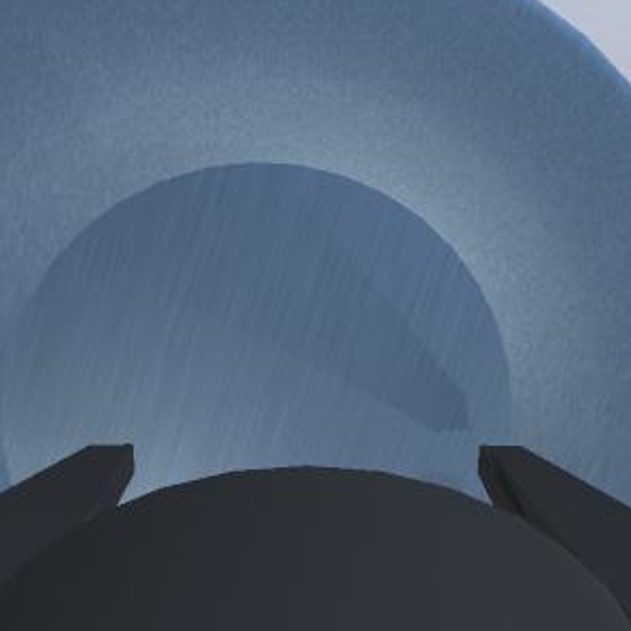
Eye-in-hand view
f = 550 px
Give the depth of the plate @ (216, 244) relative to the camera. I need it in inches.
4.4 inches
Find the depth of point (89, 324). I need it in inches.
4.5 inches
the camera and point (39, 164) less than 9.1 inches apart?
yes
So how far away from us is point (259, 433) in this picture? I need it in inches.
4.7 inches
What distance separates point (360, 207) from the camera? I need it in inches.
4.4 inches
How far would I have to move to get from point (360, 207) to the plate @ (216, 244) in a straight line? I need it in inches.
1.2 inches
